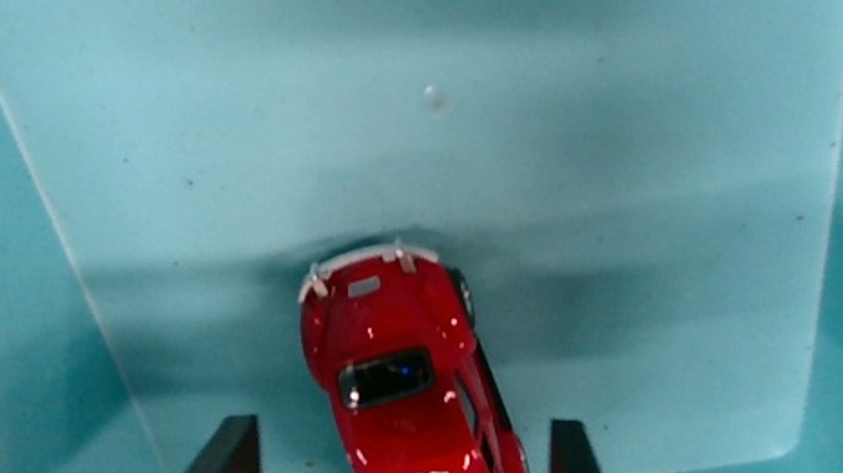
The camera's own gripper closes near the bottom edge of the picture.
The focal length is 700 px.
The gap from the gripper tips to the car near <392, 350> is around 1 inch.
